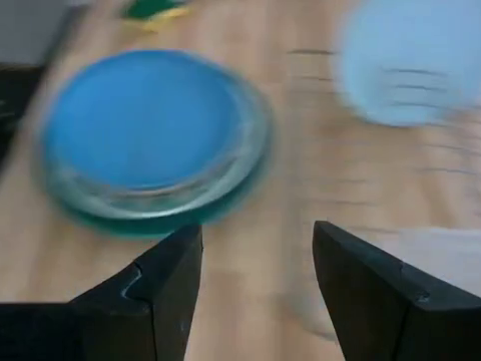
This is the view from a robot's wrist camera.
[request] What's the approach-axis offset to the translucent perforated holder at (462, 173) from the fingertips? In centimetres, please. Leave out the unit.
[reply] 26.5
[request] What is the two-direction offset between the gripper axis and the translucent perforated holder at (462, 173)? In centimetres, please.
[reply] right 25.3, down 7.3
